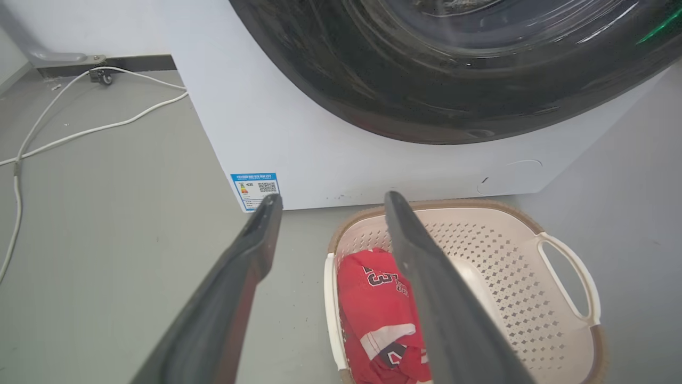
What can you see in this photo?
A white machine with a round dark door, a laundry basket holding red clothing, a white cable on a grey floor, and two gripper fingers.
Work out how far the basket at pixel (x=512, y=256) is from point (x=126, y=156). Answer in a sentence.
I get 32.6 inches.
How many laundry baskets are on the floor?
Just one.
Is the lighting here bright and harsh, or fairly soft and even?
The lighting is fairly soft and even, with a slightly hazy look.
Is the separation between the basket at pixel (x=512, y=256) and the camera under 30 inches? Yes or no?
yes
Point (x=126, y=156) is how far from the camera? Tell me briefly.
Estimated at 24.2 inches.
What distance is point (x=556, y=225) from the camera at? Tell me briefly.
Maybe 20.6 inches.
